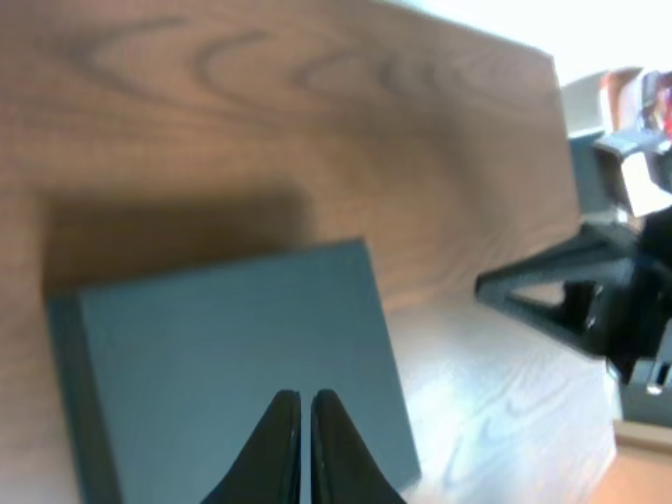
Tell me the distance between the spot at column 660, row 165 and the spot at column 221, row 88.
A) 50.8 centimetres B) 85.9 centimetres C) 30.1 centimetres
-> C)
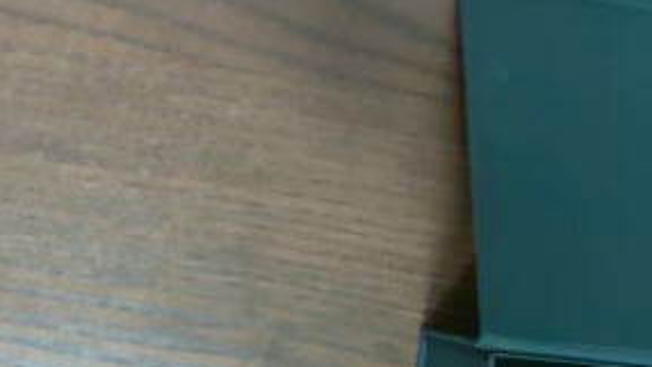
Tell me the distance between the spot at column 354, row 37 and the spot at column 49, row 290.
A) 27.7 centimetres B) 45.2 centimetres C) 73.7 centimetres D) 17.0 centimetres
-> D)
